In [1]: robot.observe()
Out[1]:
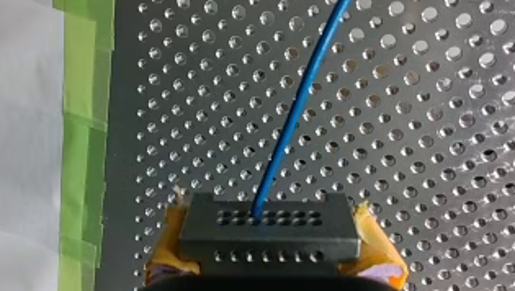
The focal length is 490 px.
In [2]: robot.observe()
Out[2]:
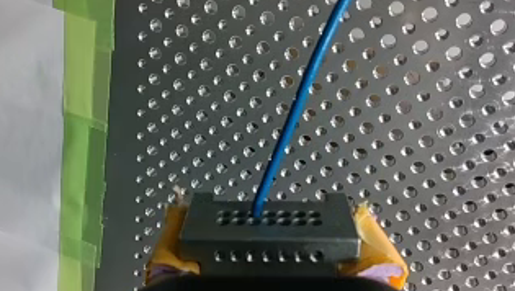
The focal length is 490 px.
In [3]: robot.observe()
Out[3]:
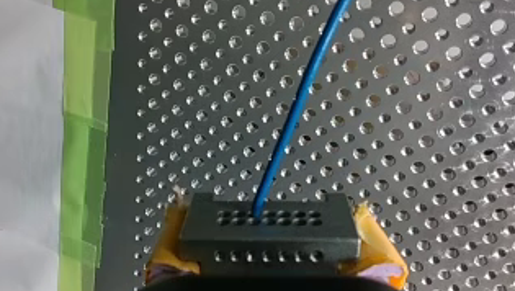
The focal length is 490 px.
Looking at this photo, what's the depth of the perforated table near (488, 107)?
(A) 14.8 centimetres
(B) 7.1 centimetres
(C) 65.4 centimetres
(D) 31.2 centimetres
(D) 31.2 centimetres
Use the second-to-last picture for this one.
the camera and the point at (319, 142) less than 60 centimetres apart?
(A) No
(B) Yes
(B) Yes
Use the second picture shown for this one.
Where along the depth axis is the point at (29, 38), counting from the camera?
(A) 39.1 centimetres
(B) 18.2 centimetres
(A) 39.1 centimetres
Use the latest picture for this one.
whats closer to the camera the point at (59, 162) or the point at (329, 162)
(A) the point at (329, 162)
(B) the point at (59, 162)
(A) the point at (329, 162)
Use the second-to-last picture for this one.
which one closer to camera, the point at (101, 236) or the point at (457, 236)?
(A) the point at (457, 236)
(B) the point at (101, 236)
(A) the point at (457, 236)
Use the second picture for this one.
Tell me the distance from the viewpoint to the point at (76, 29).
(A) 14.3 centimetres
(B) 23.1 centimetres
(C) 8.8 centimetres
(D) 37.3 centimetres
(D) 37.3 centimetres
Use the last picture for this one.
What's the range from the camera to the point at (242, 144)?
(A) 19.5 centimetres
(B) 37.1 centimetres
(B) 37.1 centimetres
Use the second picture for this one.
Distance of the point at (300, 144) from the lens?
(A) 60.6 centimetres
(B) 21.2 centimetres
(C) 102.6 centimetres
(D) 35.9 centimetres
(D) 35.9 centimetres
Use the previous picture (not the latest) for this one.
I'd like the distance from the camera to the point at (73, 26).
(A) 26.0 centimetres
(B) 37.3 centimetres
(B) 37.3 centimetres
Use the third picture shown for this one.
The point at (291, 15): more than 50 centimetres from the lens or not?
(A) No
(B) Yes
(A) No
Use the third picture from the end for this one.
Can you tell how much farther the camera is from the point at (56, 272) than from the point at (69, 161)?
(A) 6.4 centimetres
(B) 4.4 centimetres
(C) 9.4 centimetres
(A) 6.4 centimetres
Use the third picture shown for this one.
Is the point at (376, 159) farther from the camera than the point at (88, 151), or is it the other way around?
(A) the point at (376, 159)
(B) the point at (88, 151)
(B) the point at (88, 151)
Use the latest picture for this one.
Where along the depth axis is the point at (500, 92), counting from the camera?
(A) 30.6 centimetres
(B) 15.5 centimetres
(A) 30.6 centimetres
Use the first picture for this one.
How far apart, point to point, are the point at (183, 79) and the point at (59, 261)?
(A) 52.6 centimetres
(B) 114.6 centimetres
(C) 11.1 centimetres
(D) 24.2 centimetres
(D) 24.2 centimetres
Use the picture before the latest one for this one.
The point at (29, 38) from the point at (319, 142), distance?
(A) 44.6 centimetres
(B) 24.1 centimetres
(B) 24.1 centimetres
